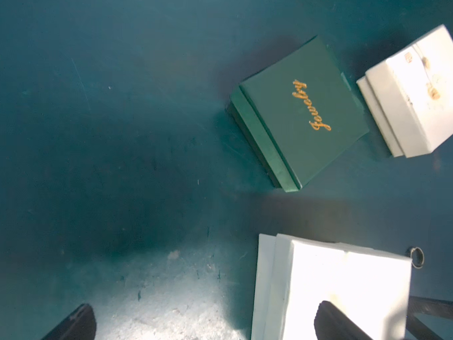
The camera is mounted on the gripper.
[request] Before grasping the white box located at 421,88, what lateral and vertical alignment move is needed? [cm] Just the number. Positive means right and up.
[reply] (19.1, 6.4)
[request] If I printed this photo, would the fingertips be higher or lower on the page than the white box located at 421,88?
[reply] lower
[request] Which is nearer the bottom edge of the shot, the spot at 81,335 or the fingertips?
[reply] the spot at 81,335
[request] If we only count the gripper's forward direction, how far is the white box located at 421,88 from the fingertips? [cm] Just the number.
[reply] 14.5
